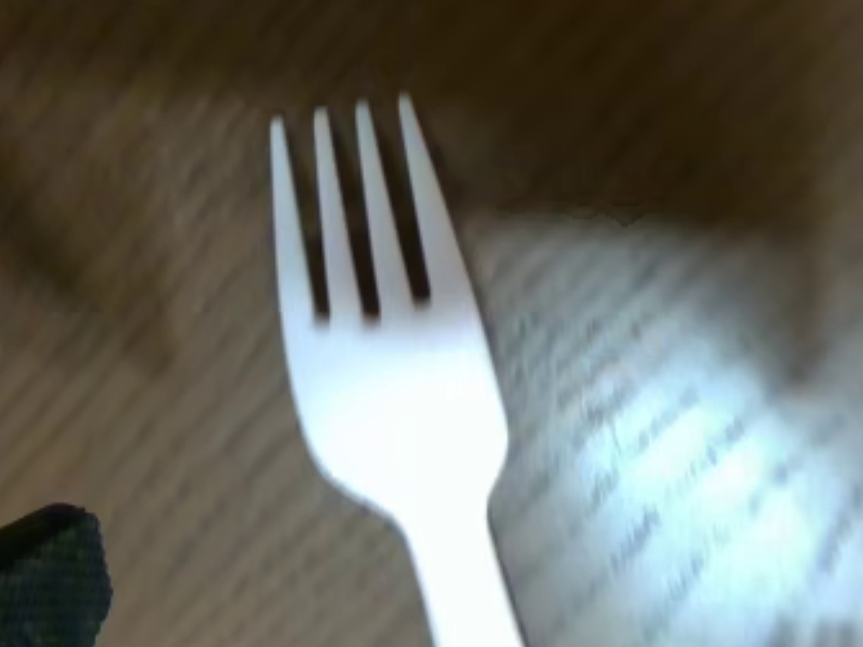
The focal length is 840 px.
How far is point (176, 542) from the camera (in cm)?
12.5
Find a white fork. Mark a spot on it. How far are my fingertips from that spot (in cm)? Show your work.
Where the fingertips would meet: pixel (487, 584), depth: about 9.5 cm
White fork: pixel (398, 398), depth: about 11.4 cm
Forward = object depth - fingertip depth = 11.4 - 9.5 = 1.9 cm
Right of the fingertips: about -1.2 cm
Down from the fingertips: about -1.8 cm
Distance = sqrt(forward^2 + right^2 + down^2) = sqrt(1.9^2 + (-1.2)^2 + (-1.8)^2) = 2.9 cm
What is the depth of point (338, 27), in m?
0.097
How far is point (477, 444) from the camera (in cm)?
11.7
